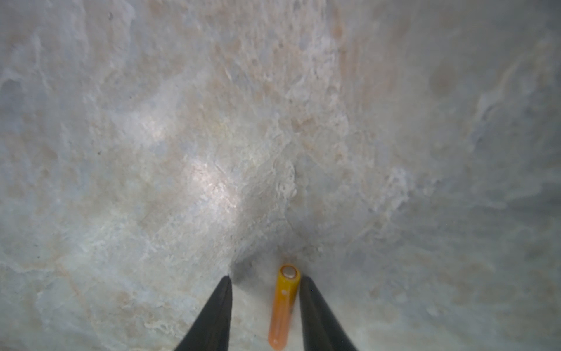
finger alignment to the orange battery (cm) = right 1, up 1
